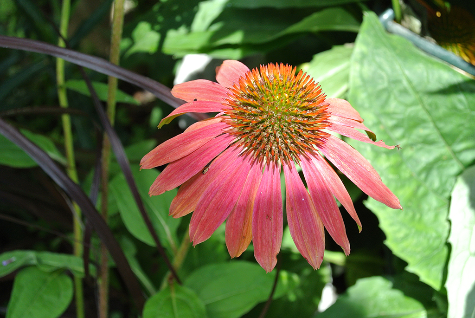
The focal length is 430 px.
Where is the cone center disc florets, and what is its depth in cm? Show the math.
Position in the image: (277, 113)
Edge pixels: (229, 88), (322, 137)
Span in pixels = √((322 − 229)² + (137 − 88)²) = 105 px
Physical span ≈ 3.4 cm
Distance from the camera = focal length × physical span ÷ span in pixels = 430 × 3.4 ÷ 105 = 13.9 cm
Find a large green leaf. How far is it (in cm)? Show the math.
Position in the image: (150, 206)
Edge pixels: (121, 174), (174, 249)
Span in pixels = √((174 − 121)² + (249 − 174)²) = 92 px
Physical span ≈ 4.1 cm
Distance from the camera = focal length × physical span ÷ span in pixels = 430 × 4.1 ÷ 92 = 19.2 cm
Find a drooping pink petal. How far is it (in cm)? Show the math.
Position in the image: (268, 218)
Edge pixels: (265, 270), (272, 163)
Span in pixels = √((272 − 265)² + (270 − 163)²) = 107 px
Physical span ≈ 3.1 cm
Distance from the camera = focal length × physical span ÷ span in pixels = 430 × 3.1 ÷ 107 = 12.5 cm
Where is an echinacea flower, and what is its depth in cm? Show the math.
Position in the image: (258, 159)
Edge pixels: (159, 126), (397, 198)
Span in pixels = √((397 − 159)² + (198 − 126)²) = 249 px
Physical span ≈ 7.6 cm
Distance from the camera = focal length × physical span ÷ span in pixels = 430 × 7.6 ÷ 249 = 13.1 cm
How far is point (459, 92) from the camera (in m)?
0.20
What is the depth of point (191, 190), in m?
0.13
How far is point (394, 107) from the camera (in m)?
0.20
